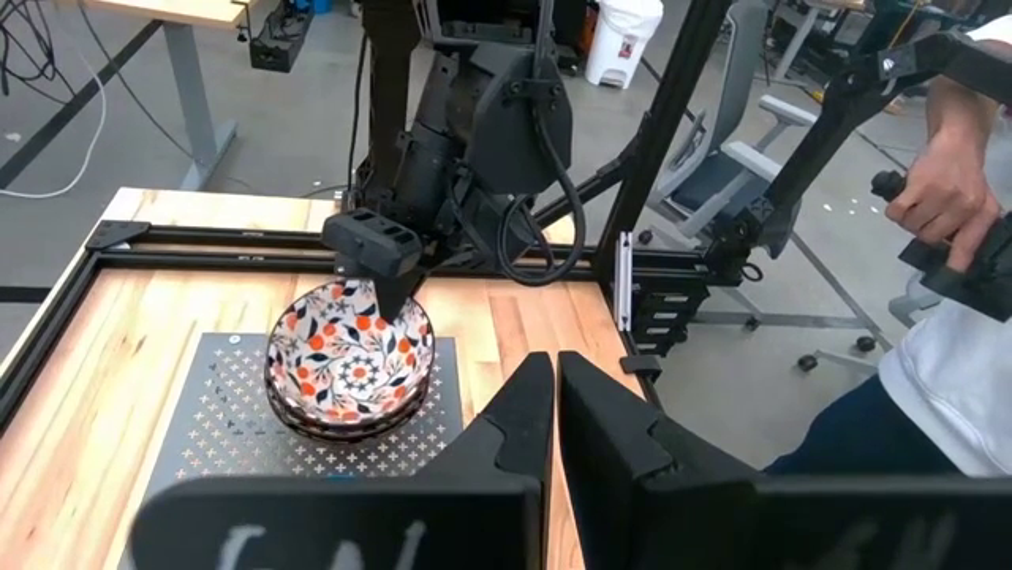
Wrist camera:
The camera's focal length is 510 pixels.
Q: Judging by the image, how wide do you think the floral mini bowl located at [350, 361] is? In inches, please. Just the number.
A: 5.0
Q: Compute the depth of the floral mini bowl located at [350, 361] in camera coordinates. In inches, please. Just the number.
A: 16.7
